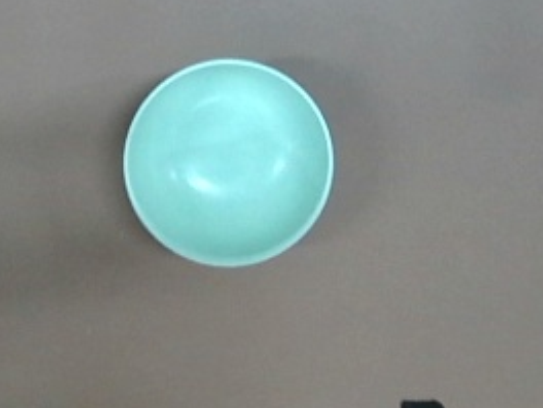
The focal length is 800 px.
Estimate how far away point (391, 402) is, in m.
0.585
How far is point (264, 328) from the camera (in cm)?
58.0
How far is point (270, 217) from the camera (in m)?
0.550
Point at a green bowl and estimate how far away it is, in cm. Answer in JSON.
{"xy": [229, 145], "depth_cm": 55.6}
